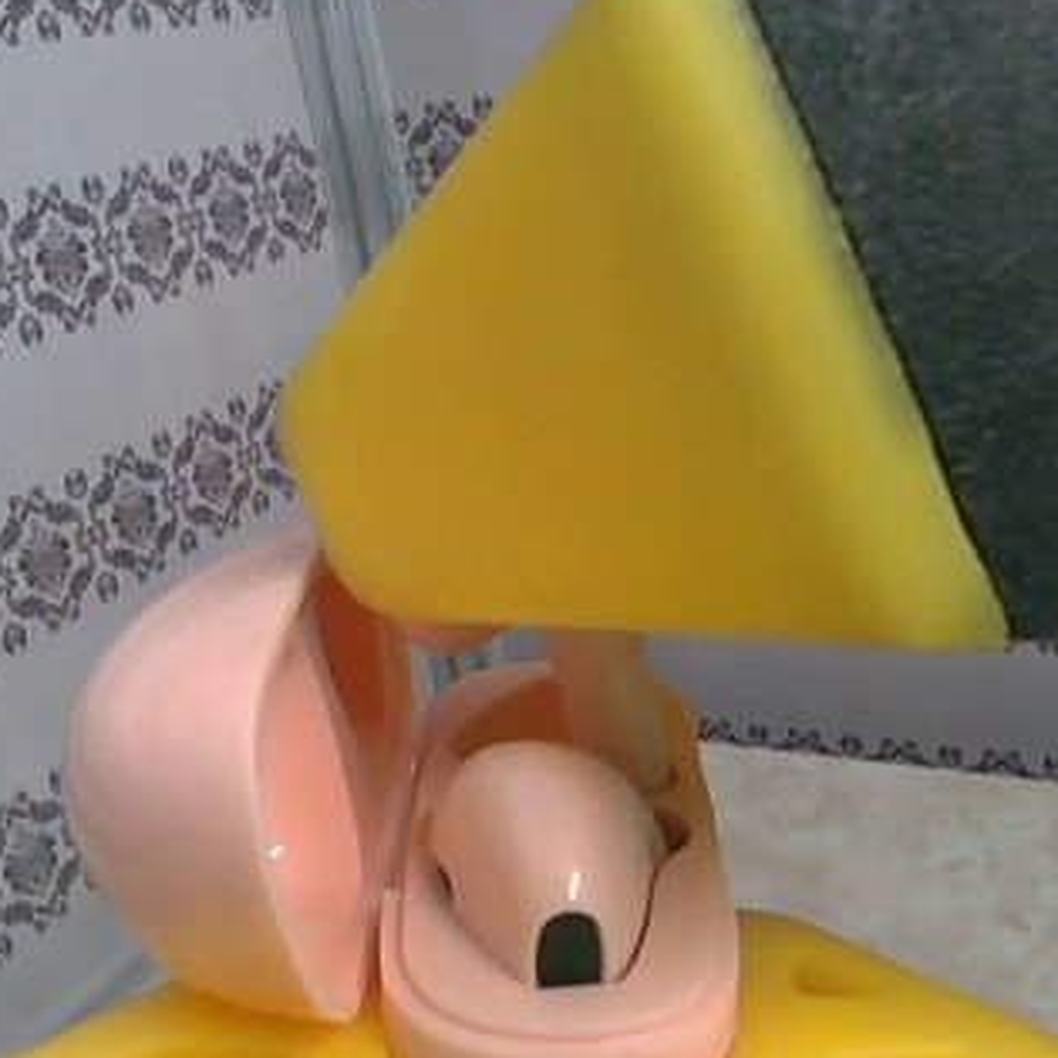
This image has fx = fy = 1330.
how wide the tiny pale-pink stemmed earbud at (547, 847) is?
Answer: 0.5 inches.
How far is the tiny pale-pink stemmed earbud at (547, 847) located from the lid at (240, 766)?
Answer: 0.7 inches.
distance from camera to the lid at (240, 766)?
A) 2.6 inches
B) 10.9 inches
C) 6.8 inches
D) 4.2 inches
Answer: A)
